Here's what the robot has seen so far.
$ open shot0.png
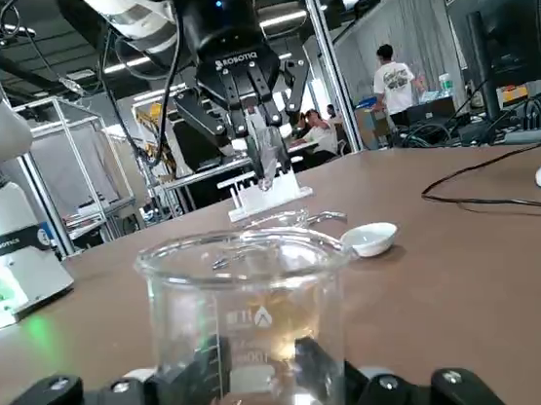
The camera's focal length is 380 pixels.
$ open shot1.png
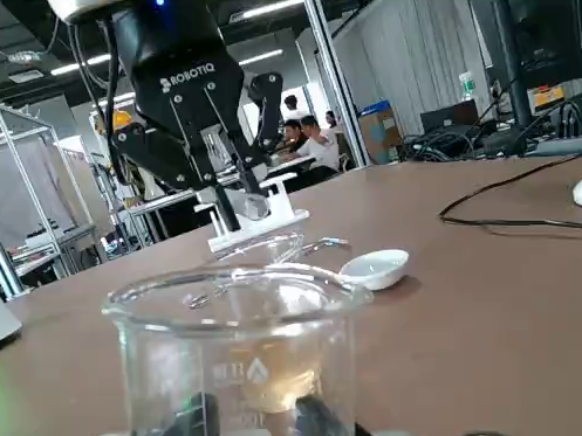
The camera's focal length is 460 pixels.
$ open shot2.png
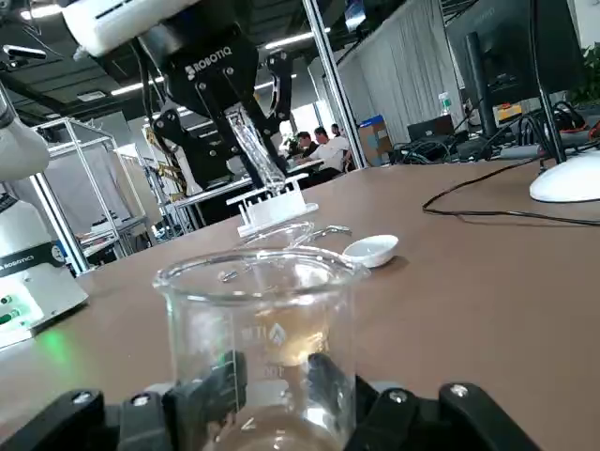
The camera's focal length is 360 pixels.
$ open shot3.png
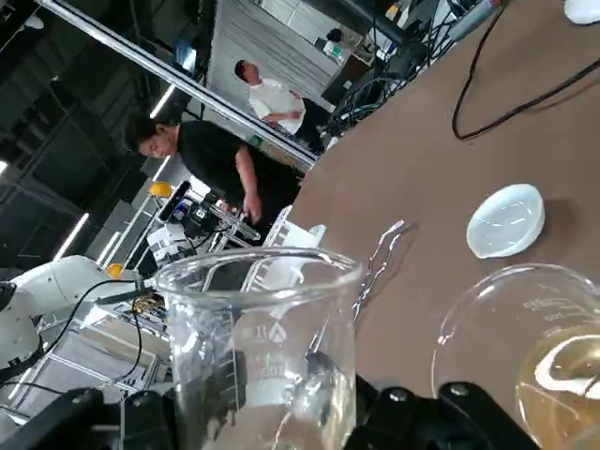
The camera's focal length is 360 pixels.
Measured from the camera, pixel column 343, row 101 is 114.1 cm away.
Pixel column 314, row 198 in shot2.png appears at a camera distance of 114.8 cm.
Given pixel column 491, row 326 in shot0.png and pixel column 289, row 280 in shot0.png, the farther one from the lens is pixel column 491, row 326 in shot0.png.
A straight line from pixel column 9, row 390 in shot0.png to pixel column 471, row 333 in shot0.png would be 45.7 cm long.
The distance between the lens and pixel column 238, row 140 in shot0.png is 36.0 cm.
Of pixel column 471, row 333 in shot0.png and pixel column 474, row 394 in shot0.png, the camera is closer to pixel column 474, row 394 in shot0.png.
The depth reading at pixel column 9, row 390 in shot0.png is 40.9 cm.
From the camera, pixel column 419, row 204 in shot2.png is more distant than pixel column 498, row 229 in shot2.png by 23.3 cm.
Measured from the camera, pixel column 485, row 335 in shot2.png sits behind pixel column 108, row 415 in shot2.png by 15.3 cm.
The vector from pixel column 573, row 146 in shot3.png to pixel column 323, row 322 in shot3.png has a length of 30.5 cm.
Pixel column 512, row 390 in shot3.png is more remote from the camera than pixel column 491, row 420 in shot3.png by 10.7 cm.
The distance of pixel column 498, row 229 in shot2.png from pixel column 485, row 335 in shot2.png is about 21.3 cm.
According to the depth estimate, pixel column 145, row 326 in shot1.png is 11.2 cm from the camera.
